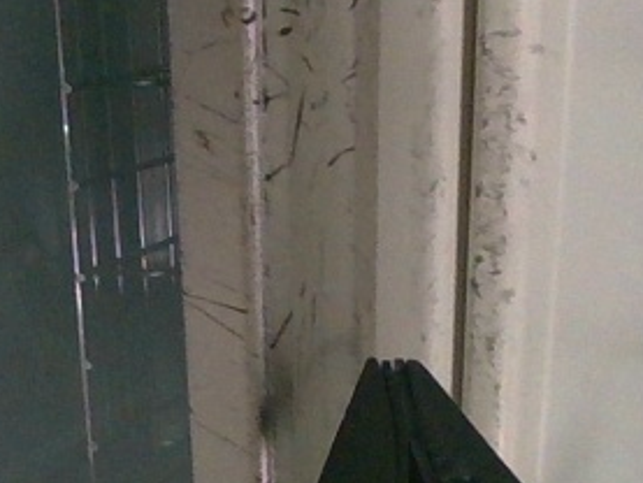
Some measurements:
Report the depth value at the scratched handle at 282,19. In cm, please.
8.9 centimetres
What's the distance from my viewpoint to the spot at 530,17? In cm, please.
10.5 centimetres
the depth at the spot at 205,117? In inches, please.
3.6 inches
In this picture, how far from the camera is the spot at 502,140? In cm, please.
11.0 centimetres
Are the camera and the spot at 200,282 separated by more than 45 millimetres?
Yes
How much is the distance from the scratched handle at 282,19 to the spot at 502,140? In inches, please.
1.3 inches
